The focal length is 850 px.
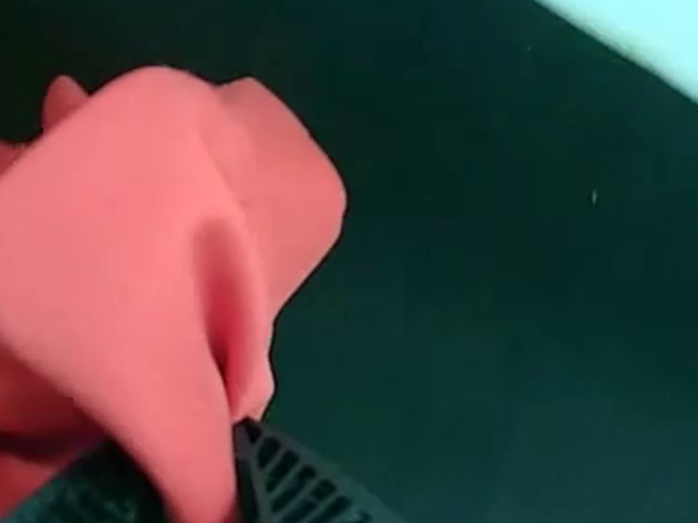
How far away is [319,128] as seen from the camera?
0.920 feet

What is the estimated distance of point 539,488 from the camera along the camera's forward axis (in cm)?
27.9

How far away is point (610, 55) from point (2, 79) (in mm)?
214

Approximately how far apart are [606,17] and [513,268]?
0.105 metres

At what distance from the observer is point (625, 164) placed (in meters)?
0.319

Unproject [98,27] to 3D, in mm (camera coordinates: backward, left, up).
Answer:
(-261, 78, 73)

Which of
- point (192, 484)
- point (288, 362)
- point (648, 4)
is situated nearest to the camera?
point (192, 484)

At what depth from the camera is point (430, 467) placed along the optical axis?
268mm

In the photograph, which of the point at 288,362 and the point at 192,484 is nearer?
the point at 192,484

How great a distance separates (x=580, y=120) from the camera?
0.316 m

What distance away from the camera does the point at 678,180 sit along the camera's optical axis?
0.326 meters

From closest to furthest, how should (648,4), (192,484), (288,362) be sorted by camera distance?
(192,484)
(288,362)
(648,4)

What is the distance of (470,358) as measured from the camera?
0.281 metres

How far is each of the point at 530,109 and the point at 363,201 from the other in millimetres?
73

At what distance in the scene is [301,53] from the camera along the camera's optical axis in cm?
28.4

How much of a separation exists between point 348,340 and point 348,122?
0.072 meters

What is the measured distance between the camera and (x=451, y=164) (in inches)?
11.59

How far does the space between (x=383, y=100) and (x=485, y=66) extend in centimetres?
4.1

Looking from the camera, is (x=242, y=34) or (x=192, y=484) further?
(x=242, y=34)

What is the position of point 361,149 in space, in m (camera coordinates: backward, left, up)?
(-0.284, -0.004, 0.037)

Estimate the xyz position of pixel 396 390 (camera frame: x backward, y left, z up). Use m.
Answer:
(-0.270, -0.015, -0.041)

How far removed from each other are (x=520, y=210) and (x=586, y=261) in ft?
0.095

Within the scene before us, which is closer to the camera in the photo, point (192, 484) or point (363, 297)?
point (192, 484)
